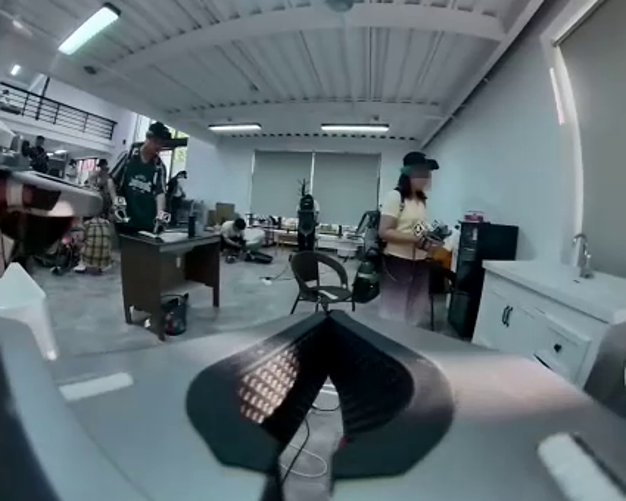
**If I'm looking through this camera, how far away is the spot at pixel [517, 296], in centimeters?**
It's 98.0 centimeters away.

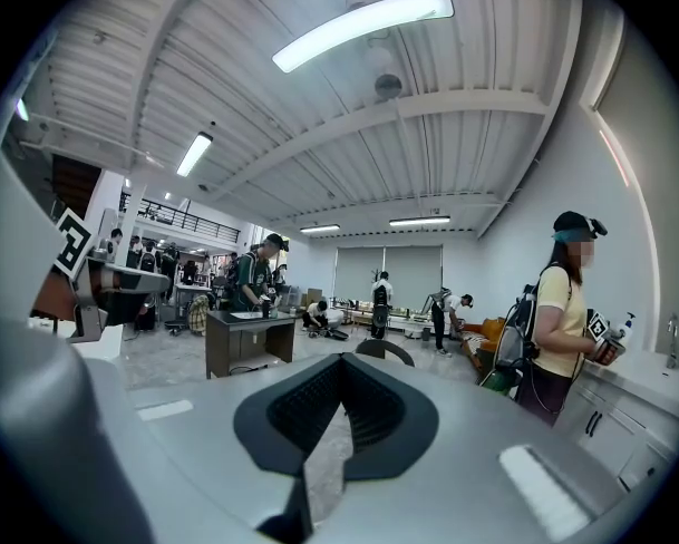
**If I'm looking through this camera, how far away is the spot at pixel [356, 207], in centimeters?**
It's 348.5 centimeters away.

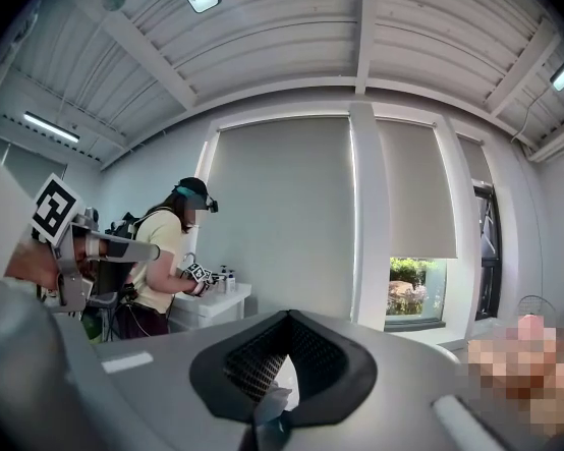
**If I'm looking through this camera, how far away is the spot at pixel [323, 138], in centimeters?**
It's 139.4 centimeters away.

